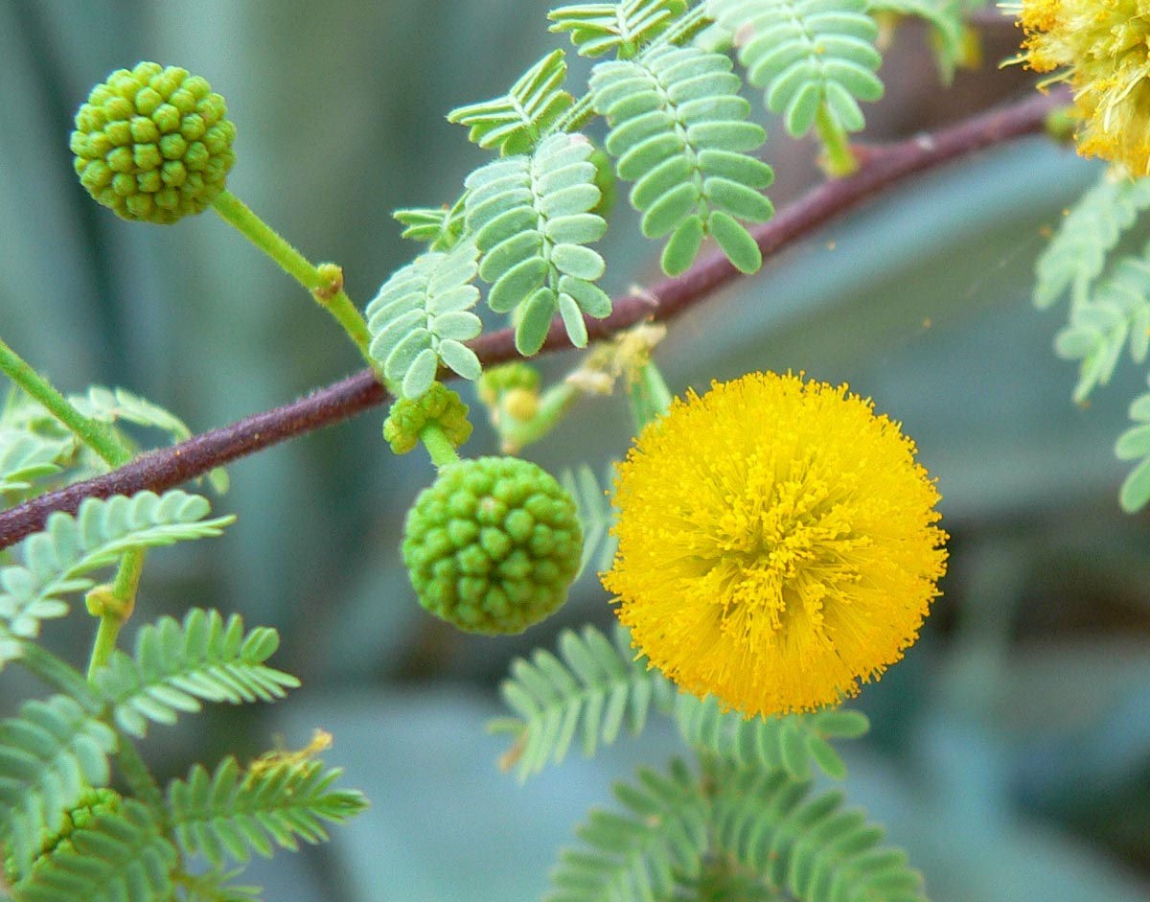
<question>The yellow flower ball at column 775, row 543 — how wide is it in reality?</question>
<answer>about 0.011 meters</answer>
<question>Tell me how far it is between the yellow flower ball at column 775, row 543 and the green stem at column 297, row 269.</question>
<answer>about 0.019 meters</answer>
